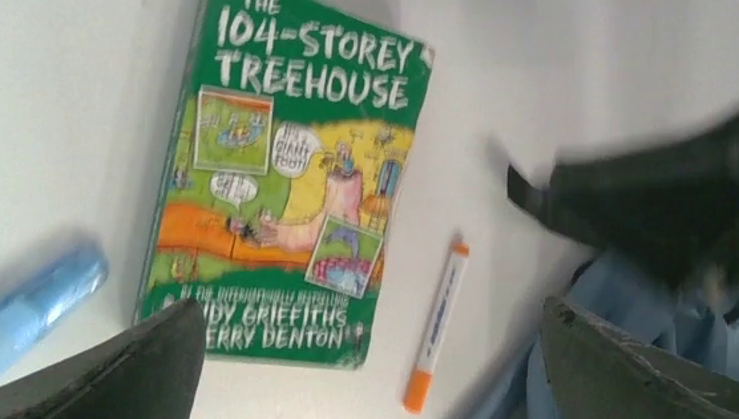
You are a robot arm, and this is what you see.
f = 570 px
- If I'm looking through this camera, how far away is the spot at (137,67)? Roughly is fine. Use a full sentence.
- In camera coordinates, the spot at (137,67) has a depth of 0.29 m.
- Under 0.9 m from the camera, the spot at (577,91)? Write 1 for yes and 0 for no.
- 1
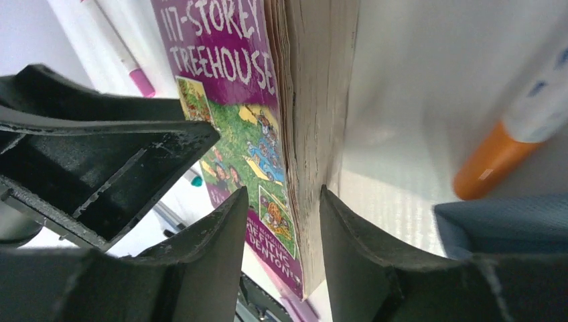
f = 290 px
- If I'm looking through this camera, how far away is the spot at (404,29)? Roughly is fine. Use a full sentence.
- In camera coordinates, the spot at (404,29) has a depth of 0.10 m.
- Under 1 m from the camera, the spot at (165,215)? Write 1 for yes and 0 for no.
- 1
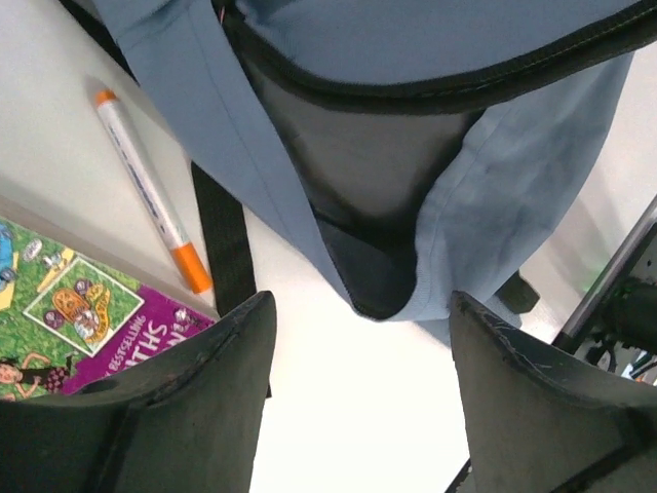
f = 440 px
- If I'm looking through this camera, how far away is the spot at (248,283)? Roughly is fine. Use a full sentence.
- In camera coordinates, the spot at (248,283) has a depth of 0.29 m.
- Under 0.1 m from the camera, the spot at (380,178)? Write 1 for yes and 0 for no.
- 0
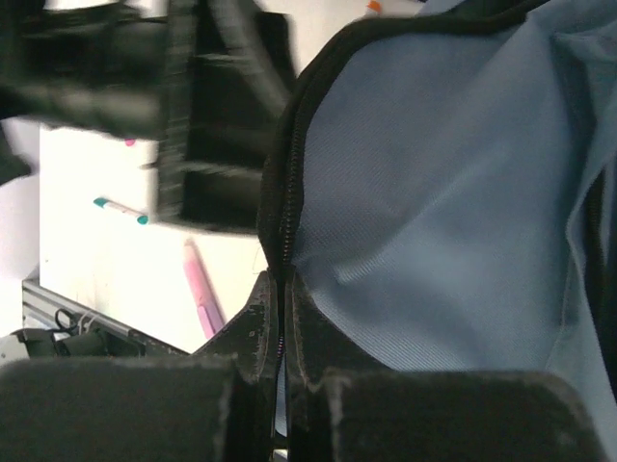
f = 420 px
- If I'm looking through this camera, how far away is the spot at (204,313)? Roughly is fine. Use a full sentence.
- In camera coordinates, the spot at (204,313) has a depth of 0.47 m.
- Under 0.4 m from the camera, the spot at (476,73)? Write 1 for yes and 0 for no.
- 1
